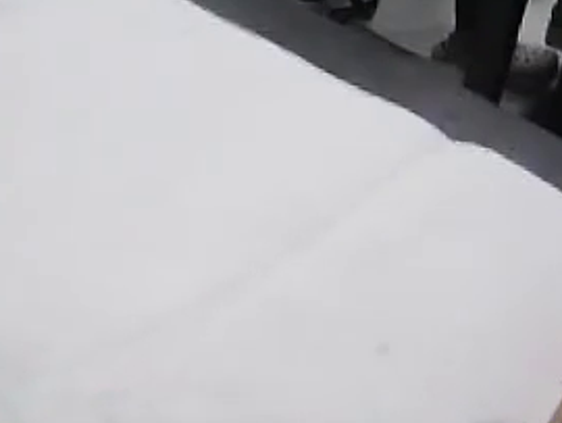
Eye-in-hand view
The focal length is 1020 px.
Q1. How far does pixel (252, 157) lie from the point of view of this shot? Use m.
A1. About 0.584 metres.

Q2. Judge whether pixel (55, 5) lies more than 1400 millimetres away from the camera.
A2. No.

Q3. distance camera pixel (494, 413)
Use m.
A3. About 0.451 metres.

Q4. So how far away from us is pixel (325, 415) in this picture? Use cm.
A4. About 44.3 centimetres.

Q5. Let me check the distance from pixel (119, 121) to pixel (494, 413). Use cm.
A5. About 27.6 centimetres.

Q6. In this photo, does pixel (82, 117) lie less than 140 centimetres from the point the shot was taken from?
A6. Yes.

